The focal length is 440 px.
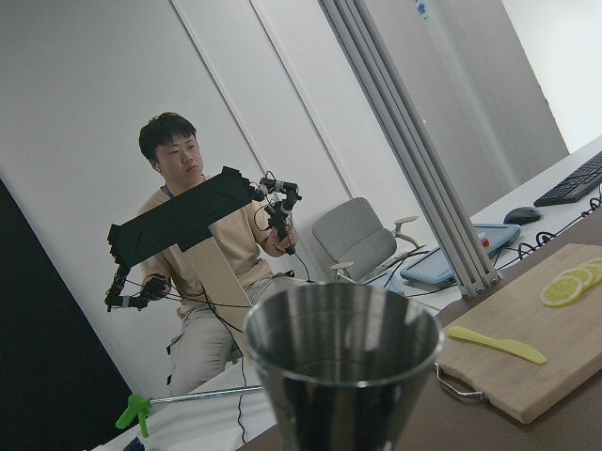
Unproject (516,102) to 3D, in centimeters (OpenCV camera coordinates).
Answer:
(120.6, -70.2, 244.7)

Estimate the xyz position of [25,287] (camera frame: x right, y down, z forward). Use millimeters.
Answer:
(-1389, 303, 2198)

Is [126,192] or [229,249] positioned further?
[126,192]

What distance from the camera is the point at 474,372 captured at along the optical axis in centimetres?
54.8

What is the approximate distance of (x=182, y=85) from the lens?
2.475 m

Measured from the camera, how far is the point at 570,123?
7.546ft

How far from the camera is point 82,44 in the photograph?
2.323 metres

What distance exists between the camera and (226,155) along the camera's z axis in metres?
2.549

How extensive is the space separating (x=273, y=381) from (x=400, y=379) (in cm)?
7.8

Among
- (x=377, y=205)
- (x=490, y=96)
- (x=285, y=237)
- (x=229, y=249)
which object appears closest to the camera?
(x=285, y=237)

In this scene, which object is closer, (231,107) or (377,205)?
(231,107)

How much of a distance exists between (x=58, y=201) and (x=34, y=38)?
2.804 ft

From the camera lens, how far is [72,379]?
2.241 meters

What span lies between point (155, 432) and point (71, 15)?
7.154ft

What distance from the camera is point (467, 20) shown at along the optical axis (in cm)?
245.3

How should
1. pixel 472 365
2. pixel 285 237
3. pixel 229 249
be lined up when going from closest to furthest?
pixel 472 365
pixel 285 237
pixel 229 249

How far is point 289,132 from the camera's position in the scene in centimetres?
266.0

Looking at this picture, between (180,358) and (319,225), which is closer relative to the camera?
(180,358)

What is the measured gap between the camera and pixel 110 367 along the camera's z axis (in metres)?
2.304

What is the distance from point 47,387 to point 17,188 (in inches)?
40.47

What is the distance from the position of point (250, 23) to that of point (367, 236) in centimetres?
144.8

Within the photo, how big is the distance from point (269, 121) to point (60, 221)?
127.5 cm

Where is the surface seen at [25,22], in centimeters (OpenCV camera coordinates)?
(-142.2, -106.4, 224.0)
